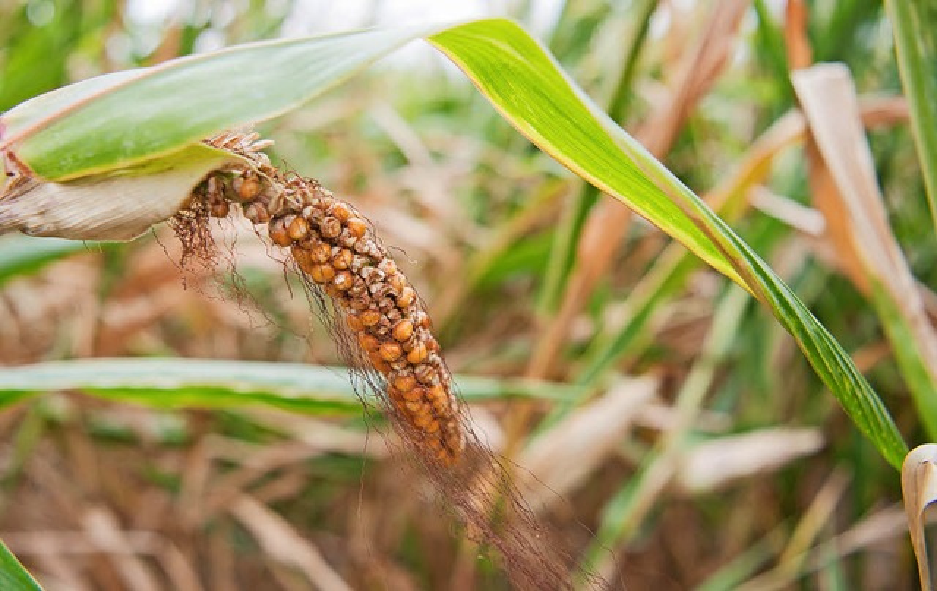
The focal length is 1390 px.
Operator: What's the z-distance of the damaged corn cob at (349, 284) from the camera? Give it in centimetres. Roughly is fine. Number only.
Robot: 46
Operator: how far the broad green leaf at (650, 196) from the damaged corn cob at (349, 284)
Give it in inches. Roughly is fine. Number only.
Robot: 4
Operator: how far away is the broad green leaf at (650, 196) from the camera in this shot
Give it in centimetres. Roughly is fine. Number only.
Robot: 48
